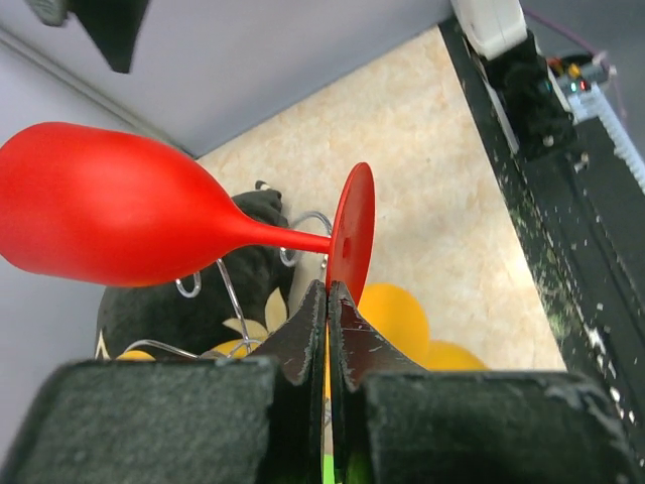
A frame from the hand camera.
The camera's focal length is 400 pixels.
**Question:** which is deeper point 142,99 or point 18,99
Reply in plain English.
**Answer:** Point 142,99 is the farther one.

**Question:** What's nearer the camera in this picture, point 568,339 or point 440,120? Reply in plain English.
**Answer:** Point 568,339 is in front.

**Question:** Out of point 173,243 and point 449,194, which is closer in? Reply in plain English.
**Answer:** That would be point 173,243.

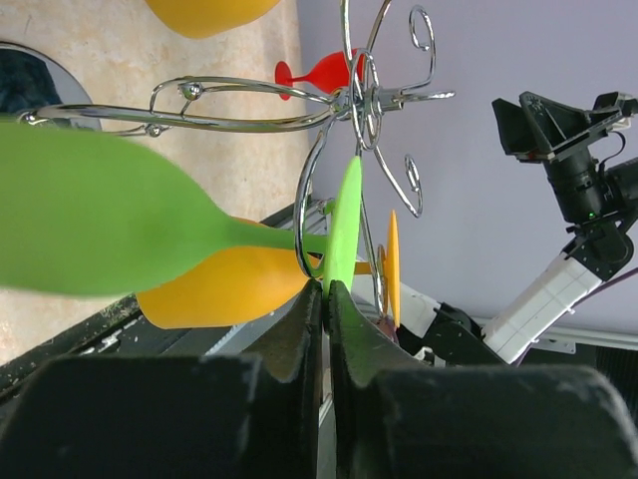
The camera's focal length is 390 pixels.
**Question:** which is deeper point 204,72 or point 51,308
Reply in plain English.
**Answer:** Point 204,72 is the farther one.

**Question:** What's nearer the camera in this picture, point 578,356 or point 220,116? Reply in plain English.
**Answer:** Point 220,116 is in front.

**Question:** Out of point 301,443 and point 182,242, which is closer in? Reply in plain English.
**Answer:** That would be point 301,443.

